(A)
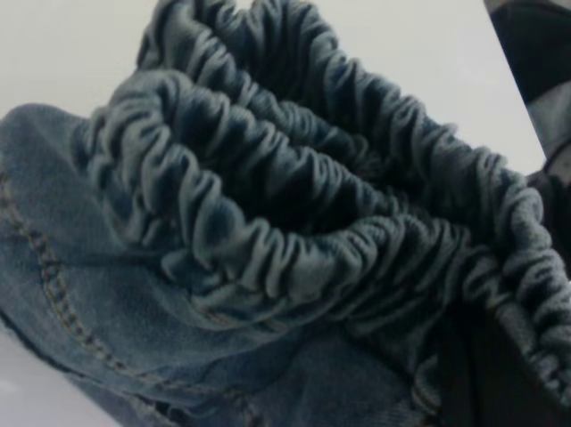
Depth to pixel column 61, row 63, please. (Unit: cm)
34.7 cm
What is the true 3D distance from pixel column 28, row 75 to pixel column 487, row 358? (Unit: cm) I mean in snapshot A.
32.5 cm
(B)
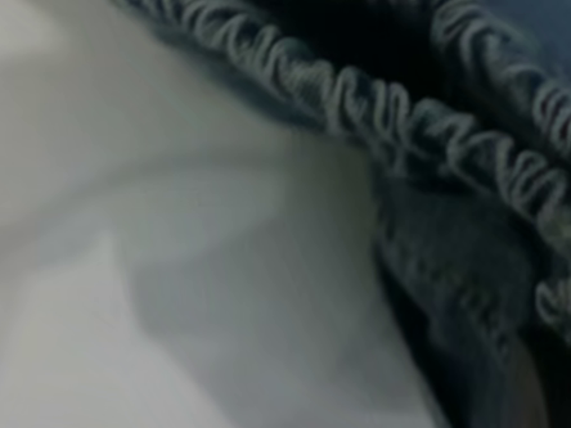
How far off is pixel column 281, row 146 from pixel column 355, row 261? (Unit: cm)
5.0 cm
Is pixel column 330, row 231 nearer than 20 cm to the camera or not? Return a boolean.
False
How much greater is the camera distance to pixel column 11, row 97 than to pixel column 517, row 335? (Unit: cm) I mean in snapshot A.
21.9 cm
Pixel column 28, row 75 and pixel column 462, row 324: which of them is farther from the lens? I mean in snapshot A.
Pixel column 28, row 75
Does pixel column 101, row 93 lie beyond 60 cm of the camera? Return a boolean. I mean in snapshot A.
False
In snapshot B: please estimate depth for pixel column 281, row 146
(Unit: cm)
23.8 cm
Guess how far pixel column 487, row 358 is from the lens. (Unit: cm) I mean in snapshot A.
10.0 cm
